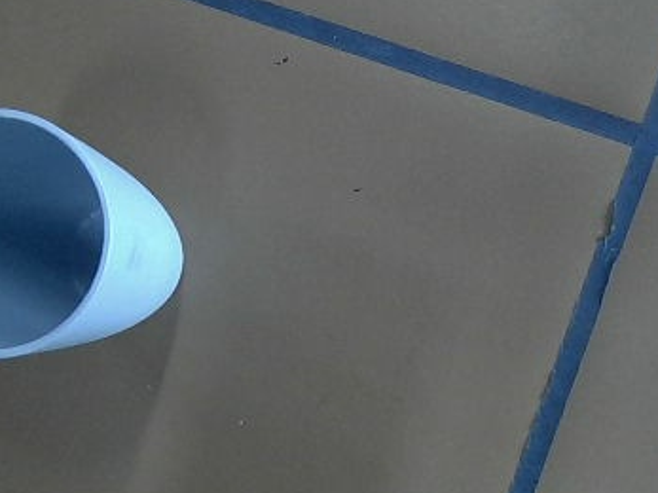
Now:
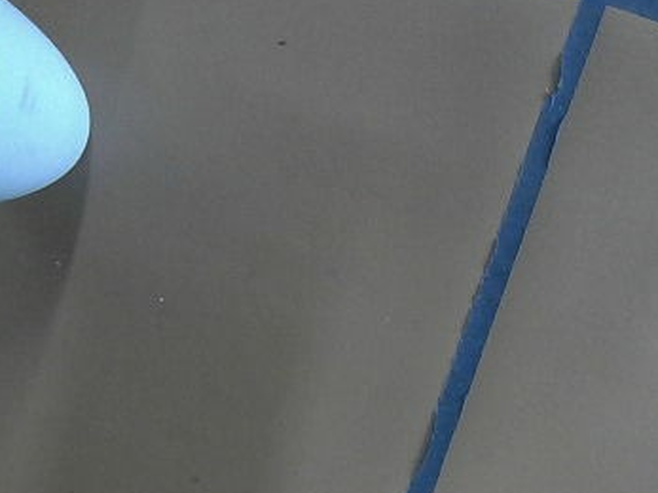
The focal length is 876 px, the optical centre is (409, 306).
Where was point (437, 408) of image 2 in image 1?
out of view
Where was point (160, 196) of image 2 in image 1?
[243, 327]
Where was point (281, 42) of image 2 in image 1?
[356, 190]
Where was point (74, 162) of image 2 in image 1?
[167, 298]
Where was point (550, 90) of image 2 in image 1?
[604, 233]
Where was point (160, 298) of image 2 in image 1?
[240, 421]
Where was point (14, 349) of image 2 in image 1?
[107, 466]
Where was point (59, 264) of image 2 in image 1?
[151, 389]
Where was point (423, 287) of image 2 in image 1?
[484, 415]
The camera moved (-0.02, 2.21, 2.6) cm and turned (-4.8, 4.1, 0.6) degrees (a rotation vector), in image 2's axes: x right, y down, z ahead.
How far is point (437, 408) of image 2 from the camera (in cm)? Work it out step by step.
In image 1: out of view, so can't triangulate
Estimated depth ≈ 35.0 cm
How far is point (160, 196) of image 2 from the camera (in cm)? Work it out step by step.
In image 1: (243, 327)
Lens distortion: small
Without the rotation = (243, 327) rotated by (4.8, -4.1, -0.6) degrees = (177, 255)
Disparity in y = 255 - 196 = 59 px
Pixels from centre = 255 - 306 = -51 px
Depth = (focal length × move down - pixels from centre × move ahead) / disparity = (876 × 2.21 - (-51) × 2.6) / 59 = (1935.96 - (-132.6)) / 59 = 2068.56 / 59 = 35.1 cm
